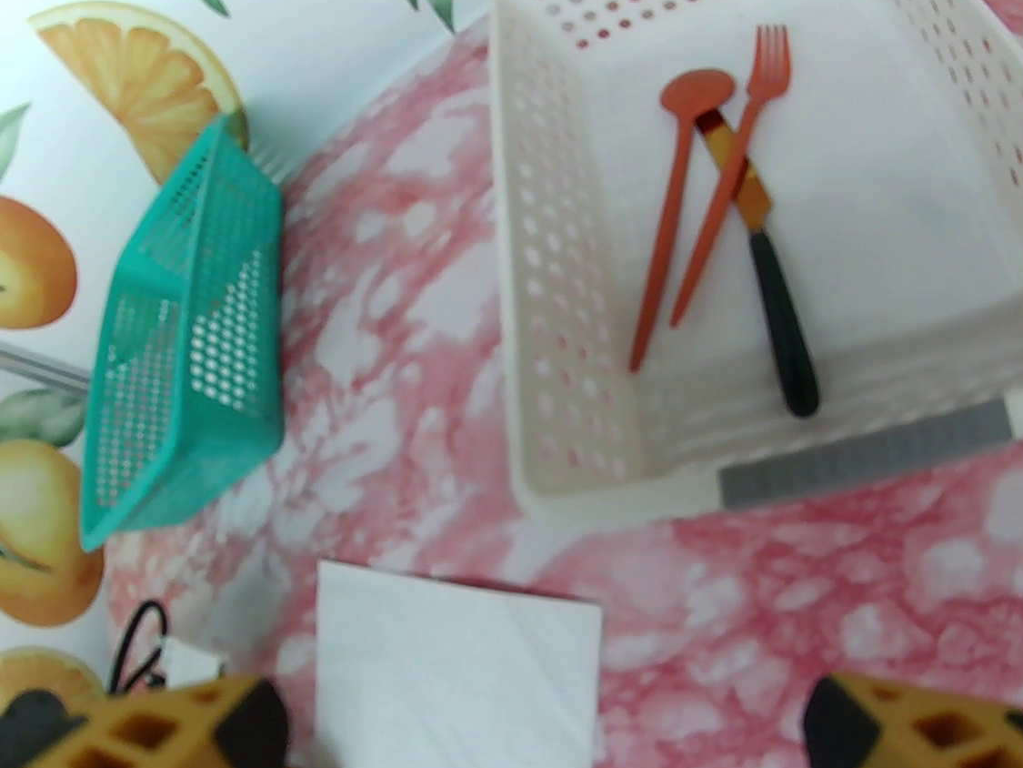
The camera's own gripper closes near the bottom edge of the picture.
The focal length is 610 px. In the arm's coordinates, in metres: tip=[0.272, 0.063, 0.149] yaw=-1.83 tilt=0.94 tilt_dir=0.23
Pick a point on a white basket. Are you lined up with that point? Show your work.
White basket: at (976, 290)
Spot straight below the gripper: (765, 655)
Gap right in the picture ≈ 0.108 m
Gap up in the picture ≈ 0.127 m
Picture right, in the arm's axes = (cos(yaw), sin(yaw)) = (cos(-1.83), sin(-1.83)) = (-0.256, -0.967)
Picture up, in the arm's axes = (-sin(yaw), cos(yaw)) = (0.967, -0.256)
Move = gap right × picture right + gap up × picture up = 0.108 × (-0.256, -0.967) + 0.127 × (0.967, -0.256) = (0.095, -0.137) m
Goal = tip + move = (0.272, 0.063) + (0.095, -0.137) = (0.367, -0.074) m
Length of the move = √(0.095² + (-0.137)²) = 0.167 m
Lined up (within 0.02 m)? 0.167 ≥ 0.02, so no
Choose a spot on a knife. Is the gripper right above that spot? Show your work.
Knife: at (753, 203)
Spot straight below the gripper: (765, 655)
Gap right in the picture ≈ 0.021 m
Gap up in the picture ≈ 0.188 m
Picture right, in the arm's axes = (cos(yaw), sin(yaw)) = (cos(-1.83), sin(-1.83)) = (-0.256, -0.967)
Picture up, in the arm's axes = (-sin(yaw), cos(yaw)) = (0.967, -0.256)
Move = gap right × picture right + gap up × picture up = 0.021 × (-0.256, -0.967) + 0.188 × (0.967, -0.256) = (0.176, -0.068) m
Goal = tip + move = (0.272, 0.063) + (0.176, -0.068) = (0.448, -0.005) m
Length of the move = √(0.176² + (-0.068)²) = 0.189 m
Lined up (within 0.02 m)? 0.189 ≥ 0.02, so no
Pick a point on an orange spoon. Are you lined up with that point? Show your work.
Orange spoon: at (697, 93)
Spot straight below the gripper: (765, 655)
Gap right in the picture ≈ 0.008 m, after correcting for the viewing angle (in raw pixels, the point is left of the landing spot)
Gap up in the picture ≈ 0.266 m
Picture right, in the arm's axes = (cos(yaw), sin(yaw)) = (cos(-1.83), sin(-1.83)) = (-0.256, -0.967)
Picture up, in the arm's axes = (-sin(yaw), cos(yaw)) = (0.967, -0.256)
Move = gap right × picture right + gap up × picture up = 0.008 × (-0.256, -0.967) + 0.266 × (0.967, -0.256) = (0.255, -0.076) m
Goal = tip + move = (0.272, 0.063) + (0.255, -0.076) = (0.527, -0.013) m
Length of the move = √(0.255² + (-0.076)²) = 0.266 m
Lined up (within 0.02 m)? 0.266 ≥ 0.02, so no
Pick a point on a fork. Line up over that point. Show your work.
Fork: at (769, 80)
Spot straight below the gripper: (765, 655)
Gap right in the picture ≈ 0.047 m
Gap up in the picture ≈ 0.263 m
Picture right, in the arm's axes = (cos(yaw), sin(yaw)) = (cos(-1.83), sin(-1.83)) = (-0.256, -0.967)
Picture up, in the arm's axes = (-sin(yaw), cos(yaw)) = (0.967, -0.256)
Move = gap right × picture right + gap up × picture up = 0.047 × (-0.256, -0.967) + 0.263 × (0.967, -0.256) = (0.242, -0.113) m
Goal = tip + move = (0.272, 0.063) + (0.242, -0.113) = (0.514, -0.050) m
Length of the move = √(0.242² + (-0.113)²) = 0.267 m
Lined up before moving (within 0.02 m)? 0.267 ≥ 0.02, so no
